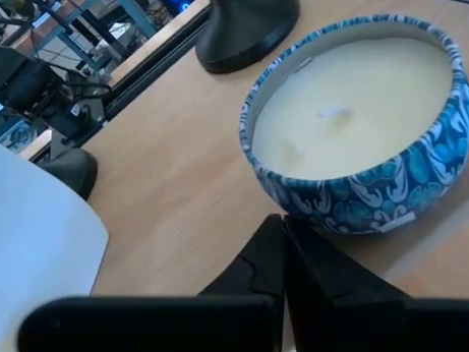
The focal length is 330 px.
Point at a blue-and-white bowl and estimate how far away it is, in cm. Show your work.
Pixel: (364, 201)
Opposite edges: (256, 174), (467, 78)
Span in pixels = sqrt((467 - 256)**2 + (174 - 78)**2) = 232 px
Actual span ~ 5.5 cm
Distance = focal length * actual span / span in pixels = 330 * 5.5 / 232 = 7.8 cm
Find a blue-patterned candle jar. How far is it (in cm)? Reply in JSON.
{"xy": [358, 130], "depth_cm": 9.1}
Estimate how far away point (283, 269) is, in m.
0.07
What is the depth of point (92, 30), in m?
2.81
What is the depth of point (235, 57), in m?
0.18
